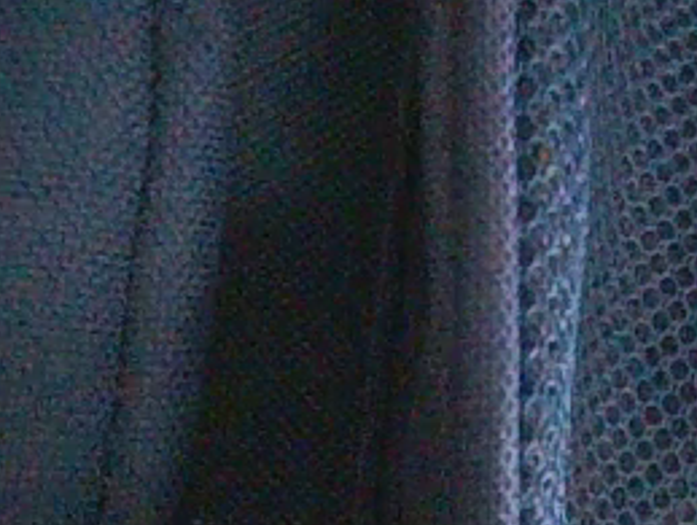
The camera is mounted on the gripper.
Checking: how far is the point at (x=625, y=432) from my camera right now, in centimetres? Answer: Roughly 9.4 centimetres.
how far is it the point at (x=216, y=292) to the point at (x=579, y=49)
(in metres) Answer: Roughly 0.046 metres.
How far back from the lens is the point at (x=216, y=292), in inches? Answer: Roughly 4.4 inches.
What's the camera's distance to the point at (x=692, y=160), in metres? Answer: Roughly 0.097 metres.
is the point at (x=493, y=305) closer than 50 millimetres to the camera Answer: No.
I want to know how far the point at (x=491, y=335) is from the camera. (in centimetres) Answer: Roughly 8.1 centimetres.
